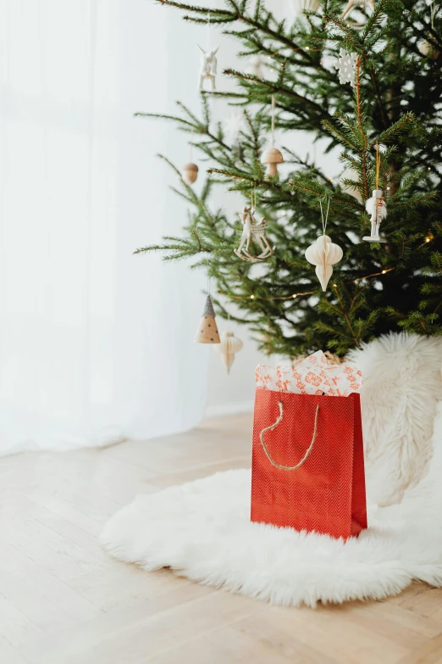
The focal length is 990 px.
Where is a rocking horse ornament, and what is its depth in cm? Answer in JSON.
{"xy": [253, 235], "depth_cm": 176.3}
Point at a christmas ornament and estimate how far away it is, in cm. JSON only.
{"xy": [376, 204], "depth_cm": 154.4}
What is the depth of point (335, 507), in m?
1.576
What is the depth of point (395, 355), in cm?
180.1
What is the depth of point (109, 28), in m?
2.334
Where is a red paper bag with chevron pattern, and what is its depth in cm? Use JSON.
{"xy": [308, 461], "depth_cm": 159.4}
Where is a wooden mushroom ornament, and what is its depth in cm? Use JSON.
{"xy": [272, 151], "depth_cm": 179.2}
